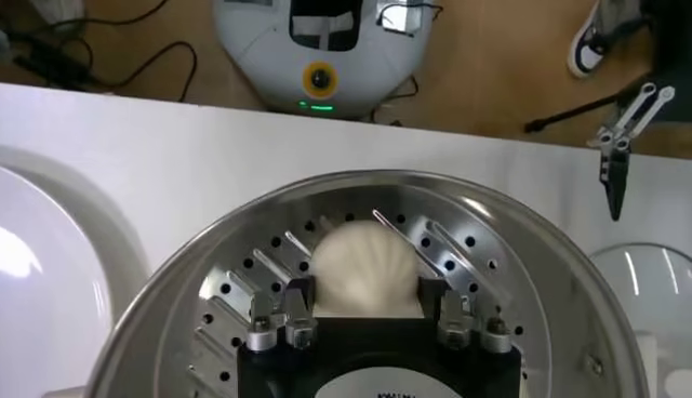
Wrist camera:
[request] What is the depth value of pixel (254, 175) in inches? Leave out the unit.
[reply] 14.9
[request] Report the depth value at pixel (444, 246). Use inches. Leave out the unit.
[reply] 10.0
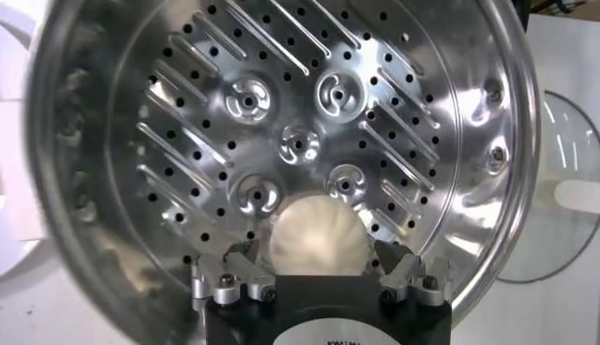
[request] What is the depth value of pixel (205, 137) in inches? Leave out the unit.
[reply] 9.3
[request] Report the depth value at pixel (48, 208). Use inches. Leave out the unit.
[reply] 6.2
